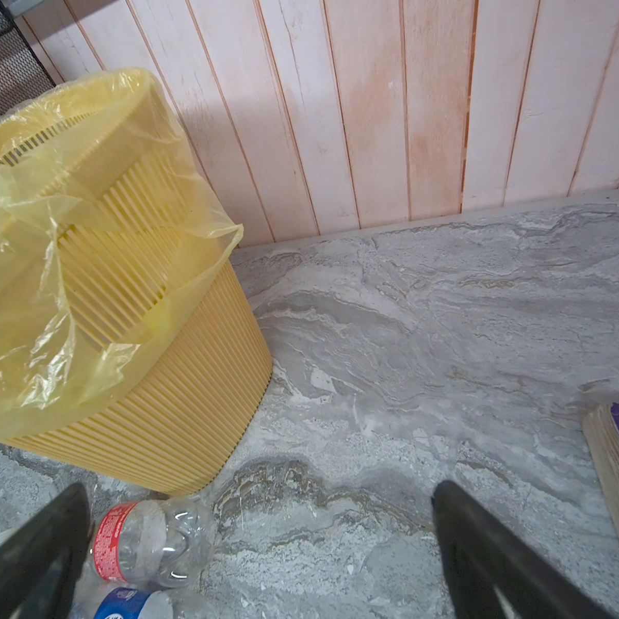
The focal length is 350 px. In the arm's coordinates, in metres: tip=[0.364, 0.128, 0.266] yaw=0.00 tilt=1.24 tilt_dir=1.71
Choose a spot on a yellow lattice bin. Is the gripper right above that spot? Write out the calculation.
Yellow lattice bin: pixel (27, 308)
Spot straight below the gripper: (373, 593)
Error right in the picture ≈ -0.100 m
Error up in the picture ≈ 0.079 m
Picture right, in the arm's axes = (cos(yaw), sin(yaw)) = (cos(0.00), sin(0.00)) = (1.000, 0.000)
Picture up, in the arm's axes = (-sin(yaw), cos(yaw)) = (0.000, 1.000)
Move = error right · picture right + error up · picture up = -0.100 · (1.000, 0.000) + 0.079 · (0.000, 1.000) = (-0.100, 0.079) m
Goal = tip + move = (0.364, 0.128) + (-0.100, 0.079) = (0.264, 0.207) m
Length of the move = √((-0.100)² + 0.079²) = 0.127 m
Lined up (within 0.02 m)? 0.127 ≥ 0.02, so no
